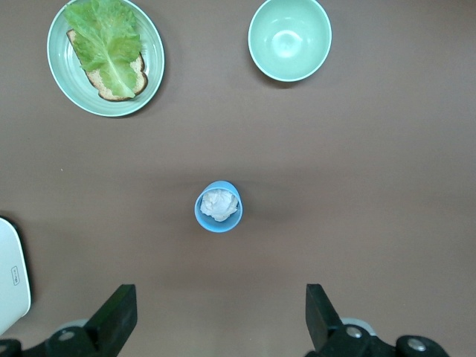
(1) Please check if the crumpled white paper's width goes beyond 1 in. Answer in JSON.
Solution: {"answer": true}
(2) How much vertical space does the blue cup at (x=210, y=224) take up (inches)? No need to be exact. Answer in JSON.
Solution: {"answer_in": 4}
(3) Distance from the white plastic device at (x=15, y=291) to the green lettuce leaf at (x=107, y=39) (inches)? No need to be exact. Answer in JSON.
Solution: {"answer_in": 20}
